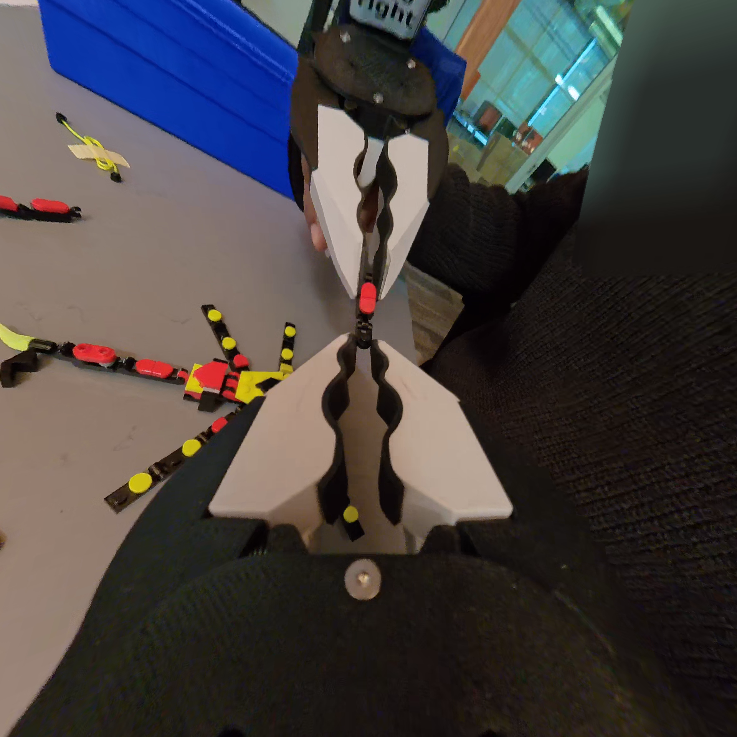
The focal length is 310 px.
Estimate the distance between the camera and point (364, 533). [inches] 6.7 inches
distance camera point (264, 706)
[inches] 1.5 inches
How far from the camera would you say point (238, 294) is (inches)? 9.4 inches
Compute the depth of point (124, 314) in camera coordinates. [inches] 7.1 inches
what depth is point (7, 328) at
[inches] 5.6 inches
I'd like the distance from the camera to point (475, 526). [inches] 2.4 inches
